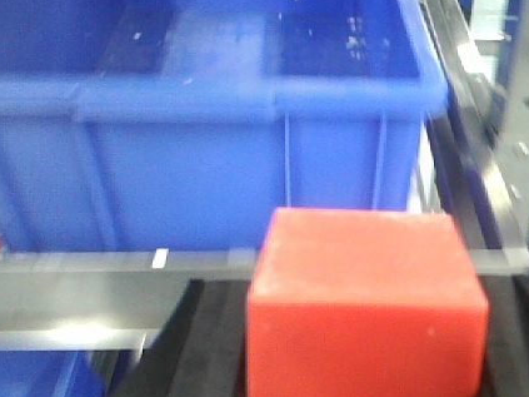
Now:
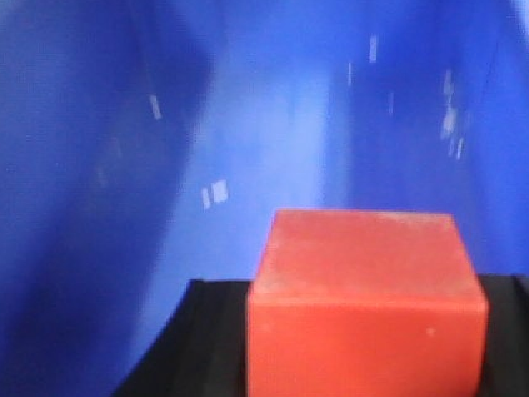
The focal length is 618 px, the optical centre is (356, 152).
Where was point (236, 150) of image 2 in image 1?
[200, 54]
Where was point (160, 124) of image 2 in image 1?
[142, 41]
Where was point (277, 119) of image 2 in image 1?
[228, 37]
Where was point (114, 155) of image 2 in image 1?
[111, 58]
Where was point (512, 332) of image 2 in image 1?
on the gripper
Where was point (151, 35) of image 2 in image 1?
out of view
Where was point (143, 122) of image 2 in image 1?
[129, 40]
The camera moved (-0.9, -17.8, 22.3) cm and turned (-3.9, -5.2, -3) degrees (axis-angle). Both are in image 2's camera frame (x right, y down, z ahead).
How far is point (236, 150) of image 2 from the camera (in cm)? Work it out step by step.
Match in image 1: (200, 54)
Lens distortion: small
With the camera's turn undone = (200, 54) rotated by (3.9, 5.2, 3) degrees = (263, 6)
Disparity in y = 6 - 150 = -144 px
Pixels from centre = 6 - 152 = -146 px
Depth = (focal length * move down - pixels from centre * move ahead) / disparity = (618 * (-17.8) - (-146) * 22.3) / (-144) = (-11000.4 - (-3255.8)) / (-144) = -7744.6 / (-144) = 53.8 cm
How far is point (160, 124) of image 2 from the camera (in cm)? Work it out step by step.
Match in image 1: (142, 41)
Lens distortion: small
With the camera's turn undone = (142, 41) rotated by (3.9, 5.2, 3) degrees = (207, -9)
Disparity in y = -9 - 124 = -133 px
Pixels from centre = -9 - 152 = -161 px
Depth = (focal length * move down - pixels from centre * move ahead) / disparity = (618 * (-17.8) - (-161) * 22.3) / (-133) = (-11000.4 - (-3590.3)) / (-133) = -7410.1 / (-133) = 55.7 cm
